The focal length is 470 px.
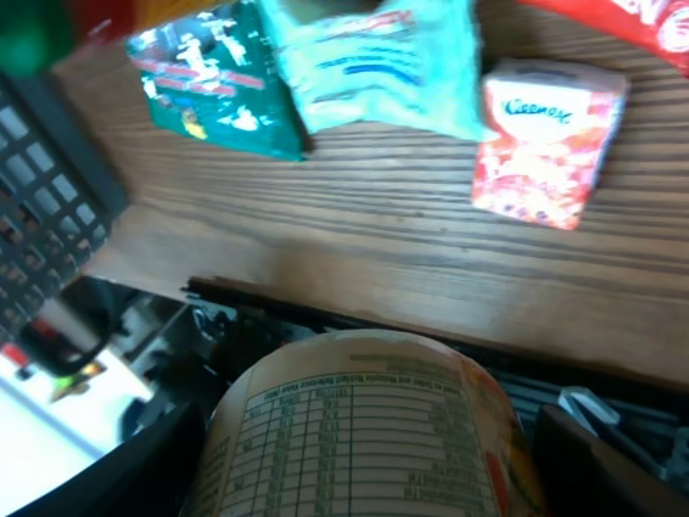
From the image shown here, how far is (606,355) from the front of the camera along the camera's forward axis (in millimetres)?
305

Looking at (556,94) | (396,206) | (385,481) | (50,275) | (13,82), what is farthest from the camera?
(50,275)

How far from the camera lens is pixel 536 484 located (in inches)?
2.95

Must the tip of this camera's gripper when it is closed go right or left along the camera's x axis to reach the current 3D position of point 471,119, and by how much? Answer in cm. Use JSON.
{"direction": "right", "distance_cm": 5.2}

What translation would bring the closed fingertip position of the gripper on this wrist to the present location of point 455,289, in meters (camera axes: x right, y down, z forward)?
(0.079, -0.012, 0.249)

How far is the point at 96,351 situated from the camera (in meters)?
1.789

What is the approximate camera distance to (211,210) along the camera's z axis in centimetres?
46.2

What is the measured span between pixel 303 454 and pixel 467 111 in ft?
0.579

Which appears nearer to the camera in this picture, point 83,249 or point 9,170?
point 9,170

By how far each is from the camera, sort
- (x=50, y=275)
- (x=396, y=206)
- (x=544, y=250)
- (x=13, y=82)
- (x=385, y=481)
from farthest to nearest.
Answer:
(x=50, y=275) > (x=13, y=82) > (x=396, y=206) > (x=544, y=250) > (x=385, y=481)

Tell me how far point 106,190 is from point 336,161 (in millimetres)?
327

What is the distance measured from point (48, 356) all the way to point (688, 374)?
1.854 meters

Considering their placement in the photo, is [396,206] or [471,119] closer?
[471,119]

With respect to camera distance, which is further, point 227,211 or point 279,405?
point 227,211

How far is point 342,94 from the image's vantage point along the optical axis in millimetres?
239

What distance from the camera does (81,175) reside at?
499 millimetres

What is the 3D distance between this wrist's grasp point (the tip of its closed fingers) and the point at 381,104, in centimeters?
17.5

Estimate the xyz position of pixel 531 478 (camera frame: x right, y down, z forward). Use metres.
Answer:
(0.031, 0.036, 0.075)

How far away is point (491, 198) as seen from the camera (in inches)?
9.25

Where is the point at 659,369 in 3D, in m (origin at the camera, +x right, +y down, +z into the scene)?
(0.203, 0.072, 0.287)

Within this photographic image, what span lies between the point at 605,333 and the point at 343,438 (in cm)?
28.4

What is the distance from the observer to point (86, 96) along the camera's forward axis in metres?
0.441

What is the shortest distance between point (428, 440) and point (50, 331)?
1886 millimetres

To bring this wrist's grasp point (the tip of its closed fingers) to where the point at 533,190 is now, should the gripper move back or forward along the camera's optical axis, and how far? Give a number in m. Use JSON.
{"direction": "forward", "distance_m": 0.125}

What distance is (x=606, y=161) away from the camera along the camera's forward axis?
0.217 meters

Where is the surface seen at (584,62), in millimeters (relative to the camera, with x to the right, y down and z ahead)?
(103, -84, 193)

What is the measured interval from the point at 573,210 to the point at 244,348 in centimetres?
37.0
